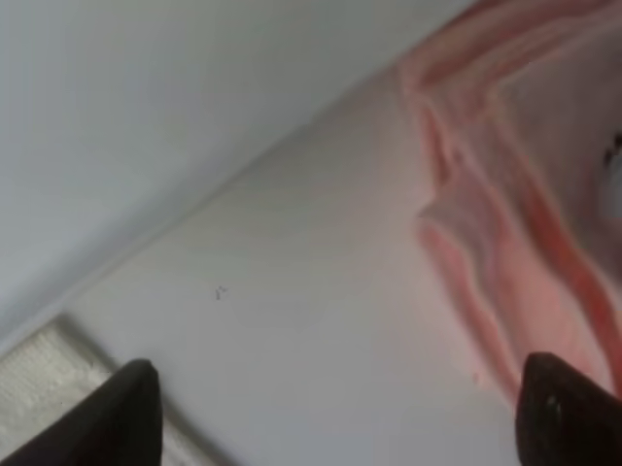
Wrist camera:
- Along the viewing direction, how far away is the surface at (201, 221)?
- 15.3 centimeters
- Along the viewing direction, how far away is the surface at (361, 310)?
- 17.7 centimeters
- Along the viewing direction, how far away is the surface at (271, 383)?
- 17.2 centimeters
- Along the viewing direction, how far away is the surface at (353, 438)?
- 18.7 centimeters
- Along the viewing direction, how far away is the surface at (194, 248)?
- 15.4 centimeters
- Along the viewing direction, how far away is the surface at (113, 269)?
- 14.7 centimeters
